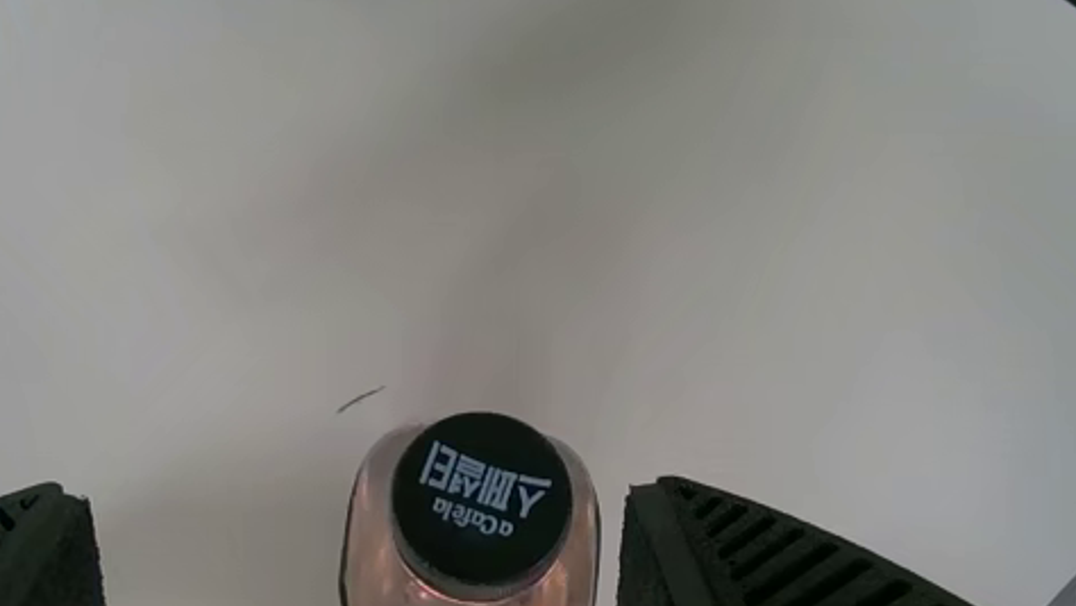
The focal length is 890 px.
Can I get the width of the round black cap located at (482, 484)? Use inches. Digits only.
1.5
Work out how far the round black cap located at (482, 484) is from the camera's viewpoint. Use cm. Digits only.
18.6
